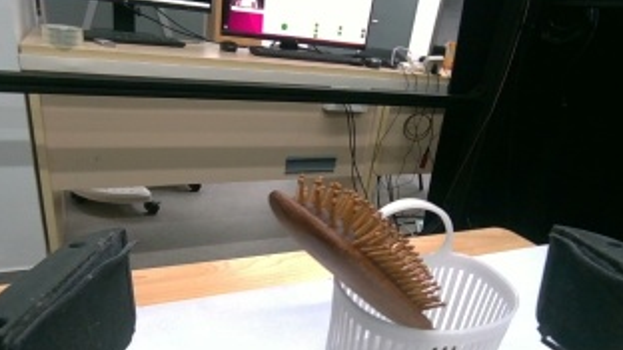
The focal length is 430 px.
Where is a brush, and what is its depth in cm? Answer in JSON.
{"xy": [342, 231], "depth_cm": 22.3}
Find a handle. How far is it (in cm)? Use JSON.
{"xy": [406, 203], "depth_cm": 32.6}
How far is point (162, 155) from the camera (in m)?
1.410
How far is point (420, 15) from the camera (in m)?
4.761
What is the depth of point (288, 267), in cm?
52.5
